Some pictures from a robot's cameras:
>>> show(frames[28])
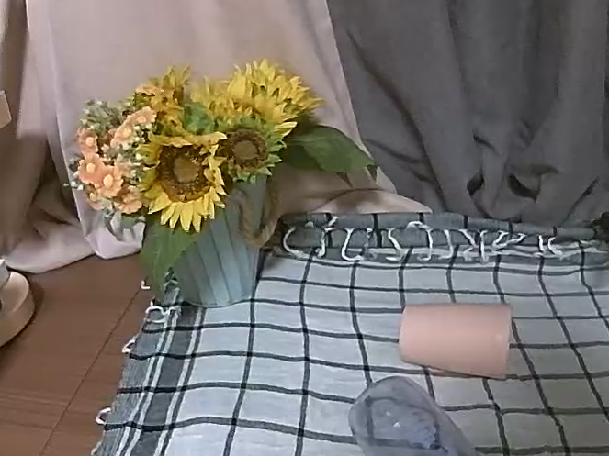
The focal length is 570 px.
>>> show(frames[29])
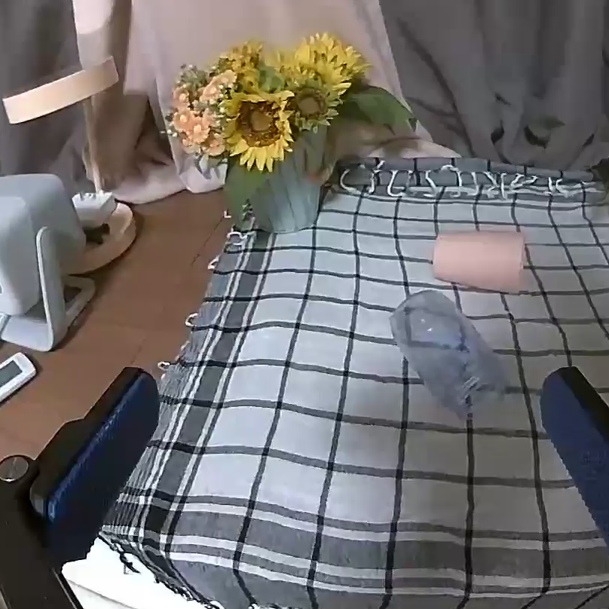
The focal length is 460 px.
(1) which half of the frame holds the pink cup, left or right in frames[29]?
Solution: Right.
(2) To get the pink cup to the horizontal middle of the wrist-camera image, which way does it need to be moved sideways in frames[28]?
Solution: Left.
